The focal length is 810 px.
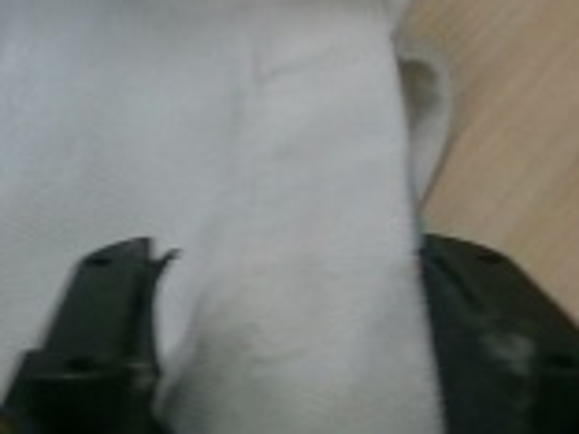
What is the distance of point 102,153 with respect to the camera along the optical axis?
0.552 ft

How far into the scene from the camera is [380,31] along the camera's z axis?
152mm

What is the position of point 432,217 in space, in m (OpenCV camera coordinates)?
(0.025, 0.000, 0.146)

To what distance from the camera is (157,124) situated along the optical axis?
0.17 m

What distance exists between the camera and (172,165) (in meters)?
0.16

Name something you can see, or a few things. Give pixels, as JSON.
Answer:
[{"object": "white cloth", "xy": [295, 413]}]

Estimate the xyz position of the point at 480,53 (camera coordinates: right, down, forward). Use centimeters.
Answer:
(4.0, -3.4, 17.4)

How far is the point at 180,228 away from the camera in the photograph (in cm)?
15.2

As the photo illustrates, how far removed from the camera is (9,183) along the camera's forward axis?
165mm

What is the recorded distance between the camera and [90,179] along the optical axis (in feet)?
0.54

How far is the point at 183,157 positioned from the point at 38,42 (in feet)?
0.16

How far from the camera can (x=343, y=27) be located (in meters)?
0.16
